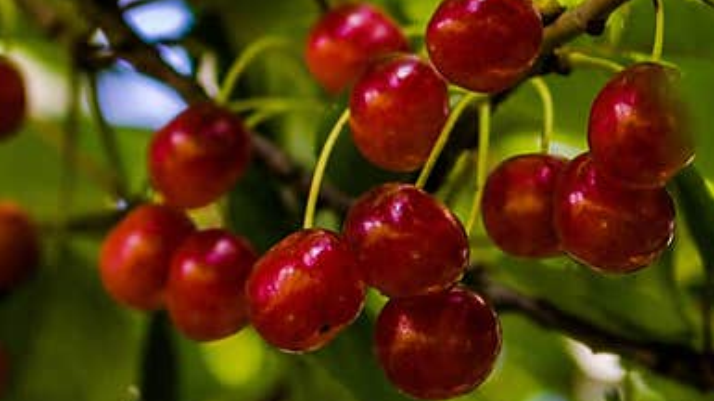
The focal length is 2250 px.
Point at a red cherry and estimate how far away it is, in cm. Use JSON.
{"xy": [438, 342], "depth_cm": 34.4}
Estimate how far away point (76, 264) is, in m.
0.51
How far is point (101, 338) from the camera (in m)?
0.50
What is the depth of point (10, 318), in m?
0.50
